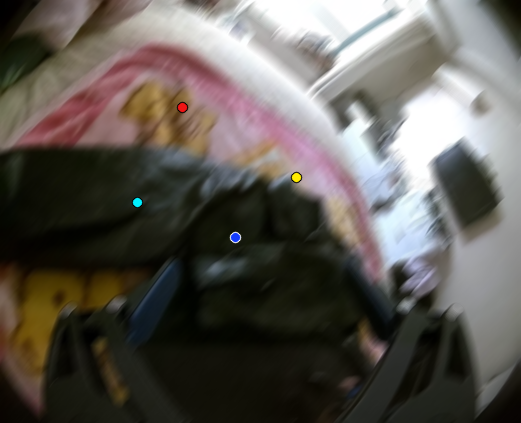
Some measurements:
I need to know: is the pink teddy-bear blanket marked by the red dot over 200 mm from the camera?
yes
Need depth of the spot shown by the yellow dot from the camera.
522 mm
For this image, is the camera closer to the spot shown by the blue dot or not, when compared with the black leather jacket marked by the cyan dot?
no
